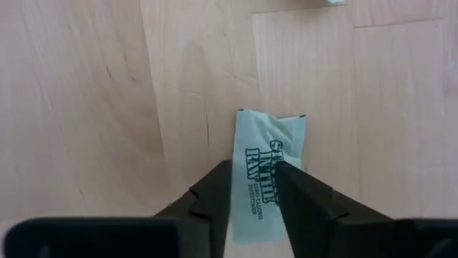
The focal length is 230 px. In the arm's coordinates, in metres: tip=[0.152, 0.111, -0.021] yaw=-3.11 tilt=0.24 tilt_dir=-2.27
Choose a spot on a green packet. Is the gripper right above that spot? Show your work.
Green packet: pixel (269, 140)
Where the gripper would land: (252, 169)
Gap right in the picture: about 0.005 m
Gap up in the picture: about 0.016 m
Picture right, in the arm's axes = (cos(yaw), sin(yaw)) = (cos(-3.11), sin(-3.11)) = (-1.000, -0.032)
Picture up, in the arm's axes = (-sin(yaw), cos(yaw)) = (0.032, -1.000)
Move = gap right * picture right + gap up * picture up = 0.005 * (-1.000, -0.032) + 0.016 * (0.032, -1.000) = (-0.004, -0.016) m
Target = tip + move = (0.152, 0.111) + (-0.004, -0.016) = (0.148, 0.095) m
Distance to move = sqrt((-0.004)^2 + (-0.016)^2) = 0.016 m
Lined up (within 0.02 m)? 0.016 < 0.02, so yes
